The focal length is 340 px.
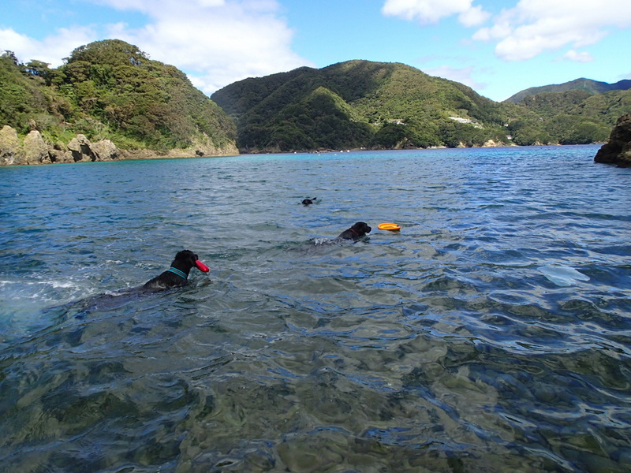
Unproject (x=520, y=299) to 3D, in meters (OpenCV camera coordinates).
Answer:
(2.97, 0.91, 4.91)

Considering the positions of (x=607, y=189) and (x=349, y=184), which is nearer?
(x=607, y=189)

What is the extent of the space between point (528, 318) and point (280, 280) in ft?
12.8

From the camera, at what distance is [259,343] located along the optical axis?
13.6 feet

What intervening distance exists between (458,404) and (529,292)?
3.03 meters

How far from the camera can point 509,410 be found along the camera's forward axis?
287 cm

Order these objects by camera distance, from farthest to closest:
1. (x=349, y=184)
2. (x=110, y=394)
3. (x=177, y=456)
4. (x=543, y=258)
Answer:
(x=349, y=184)
(x=543, y=258)
(x=110, y=394)
(x=177, y=456)

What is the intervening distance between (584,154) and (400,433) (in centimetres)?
7042

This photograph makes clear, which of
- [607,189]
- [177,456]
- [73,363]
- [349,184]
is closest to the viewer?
[177,456]

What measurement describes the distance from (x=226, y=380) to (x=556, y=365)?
10.9 ft

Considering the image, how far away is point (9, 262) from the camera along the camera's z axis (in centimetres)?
795

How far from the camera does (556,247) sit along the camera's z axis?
283 inches

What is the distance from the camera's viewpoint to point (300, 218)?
11.9m

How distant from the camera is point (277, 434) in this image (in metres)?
2.71

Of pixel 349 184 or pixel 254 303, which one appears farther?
pixel 349 184

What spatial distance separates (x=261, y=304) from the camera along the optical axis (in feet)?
17.3

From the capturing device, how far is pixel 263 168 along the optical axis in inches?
1788

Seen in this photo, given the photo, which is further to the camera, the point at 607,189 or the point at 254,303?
the point at 607,189

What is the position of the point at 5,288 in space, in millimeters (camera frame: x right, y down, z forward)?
(-5824, 972, 6367)

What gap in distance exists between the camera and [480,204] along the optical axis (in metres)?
12.7

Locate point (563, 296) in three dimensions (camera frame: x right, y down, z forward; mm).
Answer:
(3630, 872, 4953)

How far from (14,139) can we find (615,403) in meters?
77.5

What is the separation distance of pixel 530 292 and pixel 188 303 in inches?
211
